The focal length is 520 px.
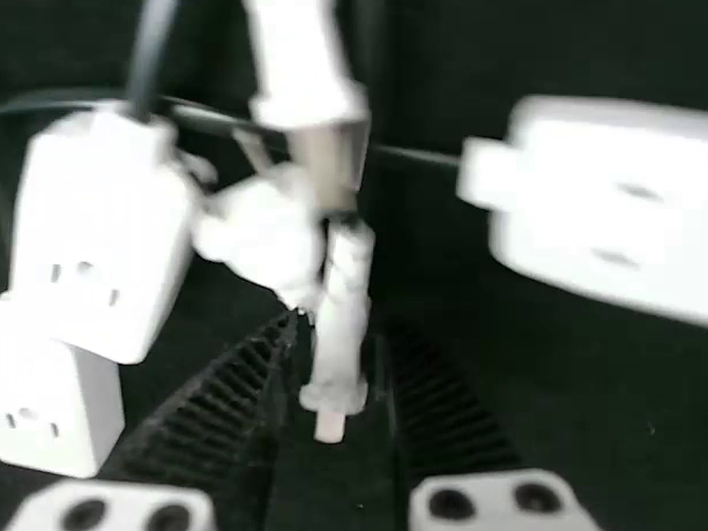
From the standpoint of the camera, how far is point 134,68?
0.330ft

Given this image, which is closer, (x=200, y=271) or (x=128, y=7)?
(x=128, y=7)

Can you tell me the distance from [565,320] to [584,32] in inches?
2.55

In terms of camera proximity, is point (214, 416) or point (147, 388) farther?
point (147, 388)

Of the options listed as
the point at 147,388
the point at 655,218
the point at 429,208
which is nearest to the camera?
the point at 655,218

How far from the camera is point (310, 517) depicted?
0.603ft

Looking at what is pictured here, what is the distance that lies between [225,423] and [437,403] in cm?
4.0

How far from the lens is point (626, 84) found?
0.10 meters

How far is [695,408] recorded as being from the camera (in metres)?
0.14

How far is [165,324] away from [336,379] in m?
0.05

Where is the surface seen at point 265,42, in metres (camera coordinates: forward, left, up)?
(0.087, 0.015, 0.037)

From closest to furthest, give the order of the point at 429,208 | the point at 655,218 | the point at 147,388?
1. the point at 655,218
2. the point at 429,208
3. the point at 147,388

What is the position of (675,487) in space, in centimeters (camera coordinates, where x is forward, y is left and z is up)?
(15.5, -9.7, -6.7)

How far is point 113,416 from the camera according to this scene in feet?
0.51

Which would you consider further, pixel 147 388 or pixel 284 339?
pixel 147 388

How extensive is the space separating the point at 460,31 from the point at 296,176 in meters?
0.04

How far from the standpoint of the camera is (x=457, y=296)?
128mm

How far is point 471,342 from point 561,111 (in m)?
0.06

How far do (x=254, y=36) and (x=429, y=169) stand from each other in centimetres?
4.4

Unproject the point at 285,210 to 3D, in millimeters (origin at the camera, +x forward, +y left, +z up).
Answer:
(109, 14, 12)

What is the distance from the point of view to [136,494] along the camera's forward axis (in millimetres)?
78

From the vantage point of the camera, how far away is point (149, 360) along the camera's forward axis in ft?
0.49

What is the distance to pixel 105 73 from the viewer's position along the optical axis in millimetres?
111
